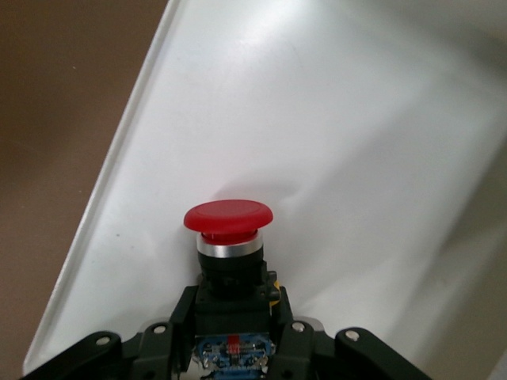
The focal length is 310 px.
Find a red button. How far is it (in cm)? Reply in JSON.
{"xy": [227, 222], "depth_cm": 12.7}
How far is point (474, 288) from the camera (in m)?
0.178
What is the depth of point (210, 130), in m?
0.160
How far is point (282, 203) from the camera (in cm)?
16.7
